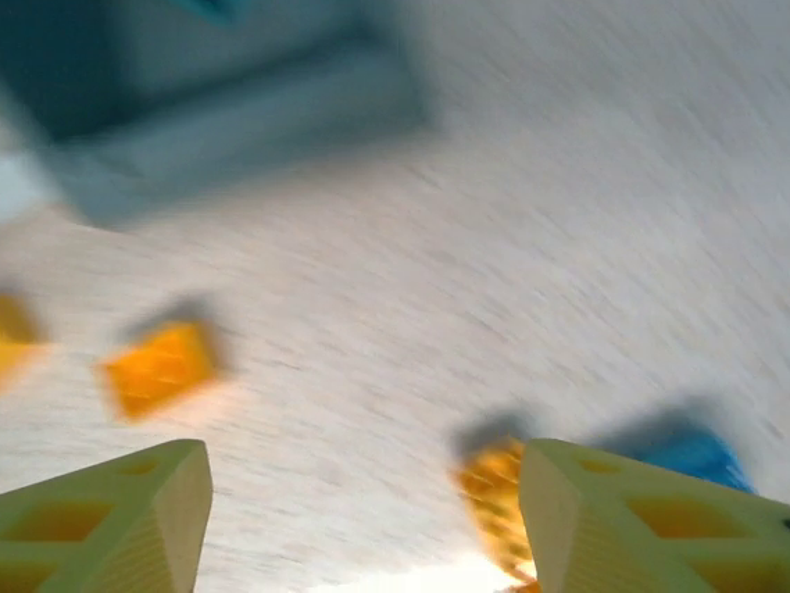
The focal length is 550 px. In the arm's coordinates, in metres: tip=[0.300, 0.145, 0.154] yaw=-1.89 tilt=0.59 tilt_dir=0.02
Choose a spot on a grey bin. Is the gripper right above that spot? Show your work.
Grey bin: pixel (229, 107)
Going straight down, the gripper lands at: (436, 375)
Gap right in the image ≈ -0.067 m
Gap up in the image ≈ 0.102 m
Image right, in the arm's axes = (cos(yaw), sin(yaw)) = (cos(-1.89), sin(-1.89)) = (-0.314, -0.949)
Image up, in the arm's axes = (-sin(yaw), cos(yaw)) = (0.949, -0.314)
Move = gap right * image right + gap up * image up = -0.067 * (-0.314, -0.949) + 0.102 * (0.949, -0.314) = (0.118, 0.032) m
New position = tip + move = (0.300, 0.145) + (0.118, 0.032) = (0.418, 0.177) m
Length of the move = sqrt(0.118^2 + 0.032^2) = 0.122 m
Lined up (within 0.02 m)? 0.122 >= 0.02, so no
